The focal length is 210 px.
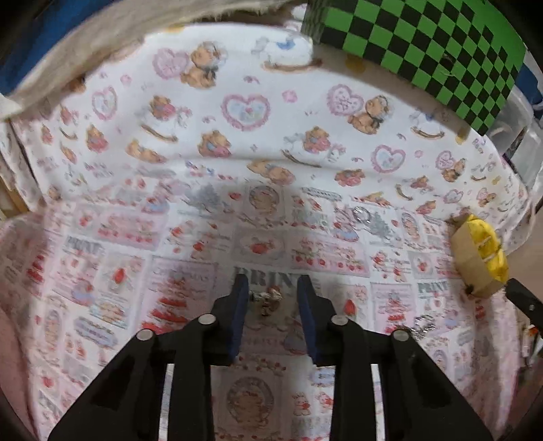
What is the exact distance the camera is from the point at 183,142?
16.3cm

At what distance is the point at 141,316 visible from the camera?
111 millimetres

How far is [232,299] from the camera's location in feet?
0.307

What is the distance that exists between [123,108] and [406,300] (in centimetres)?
30.2

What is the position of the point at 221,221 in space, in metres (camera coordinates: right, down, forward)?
(-0.040, -0.004, 0.166)

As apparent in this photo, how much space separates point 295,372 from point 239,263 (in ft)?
0.276

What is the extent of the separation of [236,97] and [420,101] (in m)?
0.147

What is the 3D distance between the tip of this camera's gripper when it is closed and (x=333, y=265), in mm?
57

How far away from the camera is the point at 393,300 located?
15.0cm

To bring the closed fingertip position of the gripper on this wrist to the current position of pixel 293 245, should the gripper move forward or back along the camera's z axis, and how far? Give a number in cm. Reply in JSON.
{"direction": "forward", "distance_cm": 3.2}

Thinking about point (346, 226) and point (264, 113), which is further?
point (346, 226)

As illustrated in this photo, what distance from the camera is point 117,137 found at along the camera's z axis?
147mm

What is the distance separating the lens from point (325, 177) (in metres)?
0.198

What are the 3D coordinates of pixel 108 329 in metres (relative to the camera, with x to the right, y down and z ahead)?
(-0.113, 0.072, 0.099)

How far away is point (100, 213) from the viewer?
15.0cm

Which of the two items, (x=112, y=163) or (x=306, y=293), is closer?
(x=306, y=293)

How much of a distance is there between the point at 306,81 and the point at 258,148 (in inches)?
2.77

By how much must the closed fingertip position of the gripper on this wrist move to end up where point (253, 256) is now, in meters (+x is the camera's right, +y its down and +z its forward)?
(-0.012, -0.013, 0.020)

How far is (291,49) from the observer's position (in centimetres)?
10.0

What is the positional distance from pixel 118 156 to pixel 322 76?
0.204 meters

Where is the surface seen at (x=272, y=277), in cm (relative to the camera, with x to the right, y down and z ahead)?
(0.2, 3.6, 14.3)

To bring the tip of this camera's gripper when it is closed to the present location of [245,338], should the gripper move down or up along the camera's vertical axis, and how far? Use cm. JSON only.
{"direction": "down", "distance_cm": 3.4}

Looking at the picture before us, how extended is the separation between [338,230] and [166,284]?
148 mm

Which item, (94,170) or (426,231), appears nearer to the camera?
(94,170)

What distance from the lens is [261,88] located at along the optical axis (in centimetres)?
12.4

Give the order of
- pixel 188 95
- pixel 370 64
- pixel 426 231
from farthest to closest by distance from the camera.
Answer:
1. pixel 426 231
2. pixel 188 95
3. pixel 370 64

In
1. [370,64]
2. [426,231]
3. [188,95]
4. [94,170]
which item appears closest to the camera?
[370,64]
